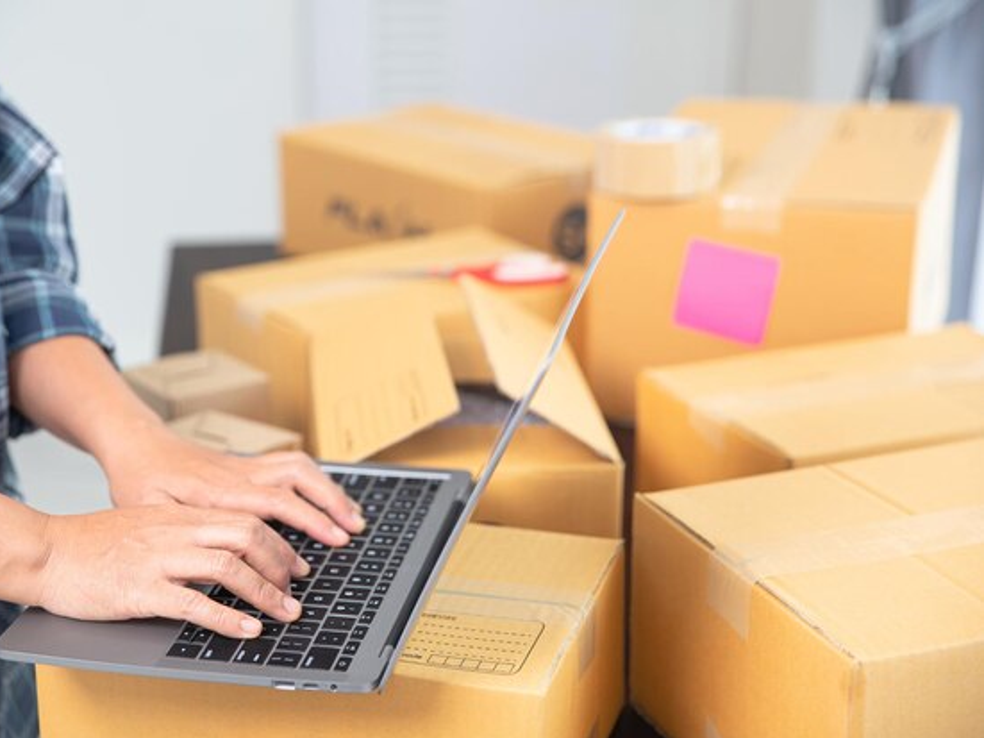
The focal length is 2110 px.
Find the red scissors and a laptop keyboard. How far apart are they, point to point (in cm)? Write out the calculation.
Red scissors: at (509, 270), depth ≈ 168.4 cm
Laptop keyboard: at (329, 583), depth ≈ 121.2 cm
Offset in the image plane ≈ 23.7 cm
Depth offset = 168.4 - 121.2 = 47.2 cm
Total distance = √(offset in the image plane² + depth offset²) = √(23.7² + 47.2²) = 52.8 cm
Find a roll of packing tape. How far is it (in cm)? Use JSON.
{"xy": [656, 159], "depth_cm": 162.0}
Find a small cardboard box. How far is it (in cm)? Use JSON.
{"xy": [390, 340], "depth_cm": 154.1}
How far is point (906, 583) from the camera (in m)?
1.180
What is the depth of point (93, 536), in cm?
120.4
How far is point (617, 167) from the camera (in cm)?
163.6
